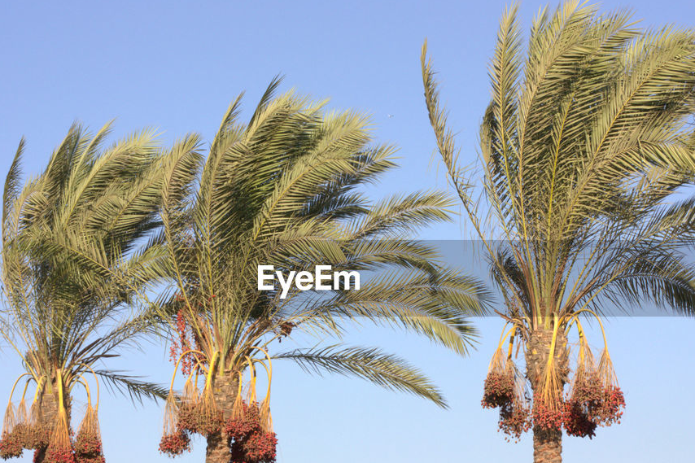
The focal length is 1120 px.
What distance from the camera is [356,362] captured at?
1875 cm

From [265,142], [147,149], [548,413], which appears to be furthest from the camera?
[147,149]

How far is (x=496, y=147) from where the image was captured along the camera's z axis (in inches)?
621

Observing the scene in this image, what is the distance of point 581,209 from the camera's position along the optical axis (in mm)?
15090

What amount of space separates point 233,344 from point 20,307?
515cm

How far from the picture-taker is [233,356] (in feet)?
58.6

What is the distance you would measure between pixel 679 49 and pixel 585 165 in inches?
76.0

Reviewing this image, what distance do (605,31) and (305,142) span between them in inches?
221

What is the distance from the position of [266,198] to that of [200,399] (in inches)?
130

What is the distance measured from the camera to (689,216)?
15264 mm

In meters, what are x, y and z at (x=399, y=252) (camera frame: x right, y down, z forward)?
(0.84, 0.34, 18.17)

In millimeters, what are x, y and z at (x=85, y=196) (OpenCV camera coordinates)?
(-4835, -642, 20988)

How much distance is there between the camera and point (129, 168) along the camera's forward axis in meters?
21.6

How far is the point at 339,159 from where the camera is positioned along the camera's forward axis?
17.5 meters

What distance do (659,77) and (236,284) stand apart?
724cm

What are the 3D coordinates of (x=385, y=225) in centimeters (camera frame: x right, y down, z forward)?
(62, -9, 1831)

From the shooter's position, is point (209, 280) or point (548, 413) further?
point (209, 280)

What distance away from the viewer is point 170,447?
16803 mm

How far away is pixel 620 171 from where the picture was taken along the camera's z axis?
14844mm

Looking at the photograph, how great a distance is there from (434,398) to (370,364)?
3.96 ft

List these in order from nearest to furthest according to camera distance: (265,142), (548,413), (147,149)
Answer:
(548,413)
(265,142)
(147,149)

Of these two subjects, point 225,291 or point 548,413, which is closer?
point 548,413
